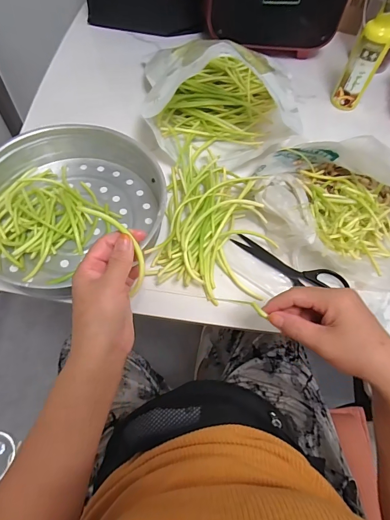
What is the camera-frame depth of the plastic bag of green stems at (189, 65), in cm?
54.2
